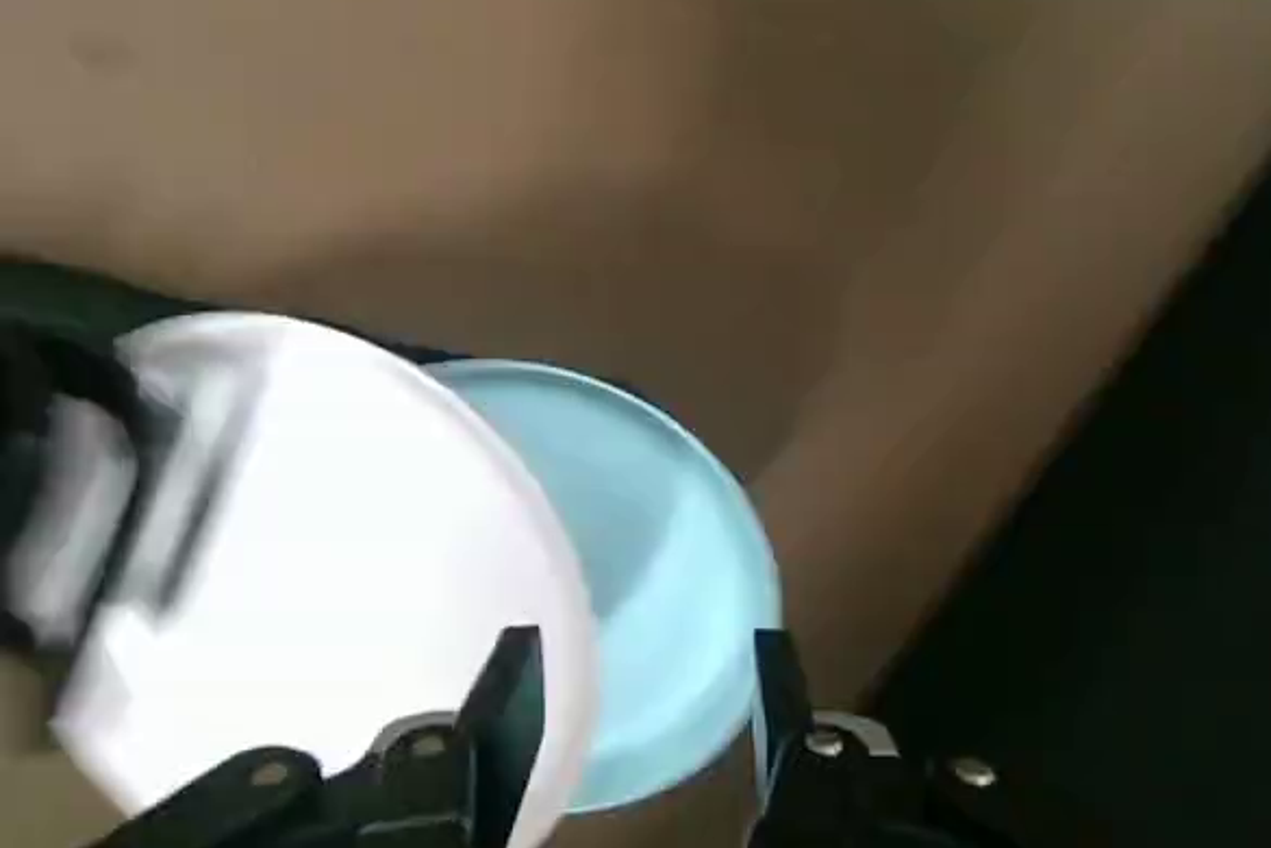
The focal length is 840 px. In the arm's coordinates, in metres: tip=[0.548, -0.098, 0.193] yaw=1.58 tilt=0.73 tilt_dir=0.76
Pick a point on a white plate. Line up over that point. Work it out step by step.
White plate: at (359, 562)
Spot straight below the gripper: (512, 450)
Error right in the picture ≈ -0.040 m
Error up in the picture ≈ -0.035 m
Picture right, in the arm's axes = (cos(yaw), sin(yaw)) = (cos(1.58), sin(1.58)) = (-0.009, 1.000)
Picture up, in the arm's axes = (-sin(yaw), cos(yaw)) = (-1.000, -0.009)
Move = error right × picture right + error up × picture up = -0.040 × (-0.009, 1.000) + (-0.035) × (-1.000, -0.009) = (0.035, -0.040) m
Target = tip + move = (0.548, -0.098) + (0.035, -0.040) = (0.583, -0.138) m
Length of the move = √(0.035² + (-0.040)²) = 0.053 m
Lined up before the move (within 0.02 m)? 0.053 ≥ 0.02, so no
